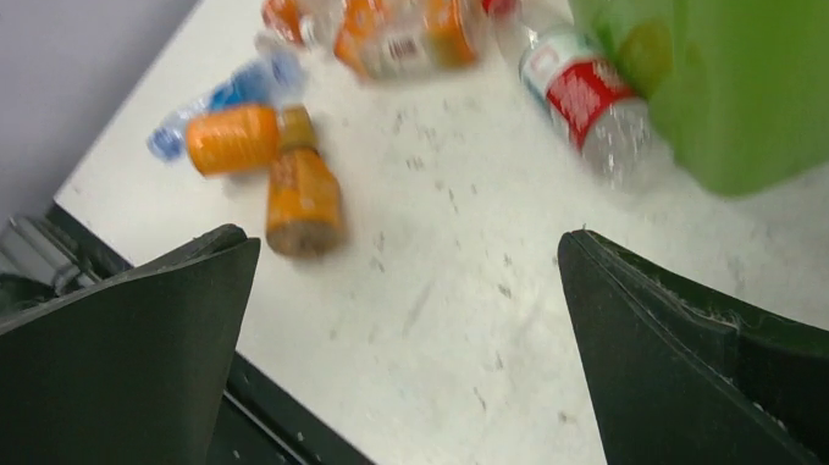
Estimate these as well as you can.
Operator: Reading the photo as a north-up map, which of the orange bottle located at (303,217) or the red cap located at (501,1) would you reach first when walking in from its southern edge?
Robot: the orange bottle
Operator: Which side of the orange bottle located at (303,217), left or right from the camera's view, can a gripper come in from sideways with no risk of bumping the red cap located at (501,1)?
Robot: left
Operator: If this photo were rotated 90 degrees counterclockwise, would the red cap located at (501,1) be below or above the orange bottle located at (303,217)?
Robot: above
